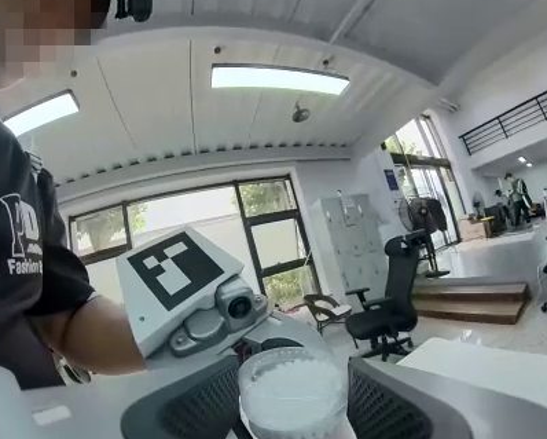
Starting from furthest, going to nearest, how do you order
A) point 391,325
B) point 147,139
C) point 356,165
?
point 356,165 → point 147,139 → point 391,325

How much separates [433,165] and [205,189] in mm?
5051

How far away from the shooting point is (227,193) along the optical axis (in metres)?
3.308

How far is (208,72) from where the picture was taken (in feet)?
5.636

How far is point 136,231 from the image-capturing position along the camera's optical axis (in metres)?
2.796

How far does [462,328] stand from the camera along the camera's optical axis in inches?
54.60

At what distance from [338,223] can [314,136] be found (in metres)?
1.466

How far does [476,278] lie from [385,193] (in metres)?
2.367

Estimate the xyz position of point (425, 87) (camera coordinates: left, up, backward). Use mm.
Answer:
(-1741, 1680, -1973)

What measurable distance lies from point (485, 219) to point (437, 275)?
2746 millimetres

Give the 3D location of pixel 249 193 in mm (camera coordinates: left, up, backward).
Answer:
(387, 423, -3390)

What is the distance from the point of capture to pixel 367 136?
10.805 ft

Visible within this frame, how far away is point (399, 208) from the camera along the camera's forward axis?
380.8 cm

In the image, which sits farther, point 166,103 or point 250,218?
point 250,218

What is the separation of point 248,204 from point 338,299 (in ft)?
6.601

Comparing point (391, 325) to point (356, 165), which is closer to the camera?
point (391, 325)

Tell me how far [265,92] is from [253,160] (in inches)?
43.13

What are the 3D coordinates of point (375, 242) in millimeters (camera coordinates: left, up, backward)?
(-1553, -322, -2909)

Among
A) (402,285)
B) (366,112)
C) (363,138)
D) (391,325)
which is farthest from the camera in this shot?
(363,138)

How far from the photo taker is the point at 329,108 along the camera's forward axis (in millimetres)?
2595

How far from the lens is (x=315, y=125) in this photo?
296.3 centimetres

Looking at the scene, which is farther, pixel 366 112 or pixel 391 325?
pixel 366 112

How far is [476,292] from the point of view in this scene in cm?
162.3
